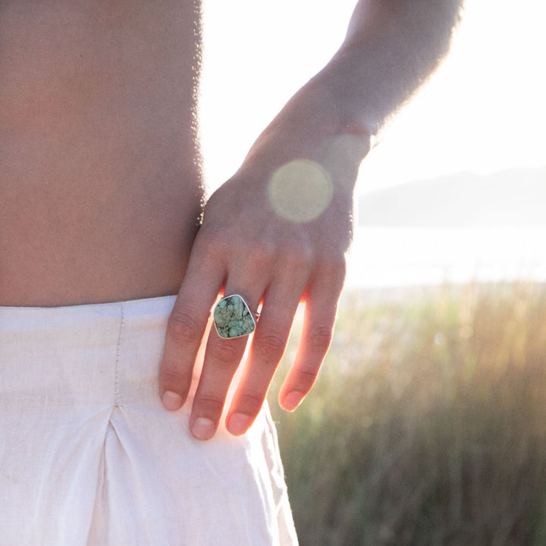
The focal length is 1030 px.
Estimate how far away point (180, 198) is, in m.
0.58
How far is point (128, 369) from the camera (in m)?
0.55
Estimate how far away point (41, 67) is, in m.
0.56
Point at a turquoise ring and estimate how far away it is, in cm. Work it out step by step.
Position in the image: (233, 317)
Endpoints: (224, 297), (241, 336)
Span in pixels = sqrt((241 - 224)**2 + (336 - 297)**2) = 43 px
Physical span ~ 2.2 cm
Depth = focal length * physical span / span in pixels = 1030 * 2.2 / 43 = 52.7 cm
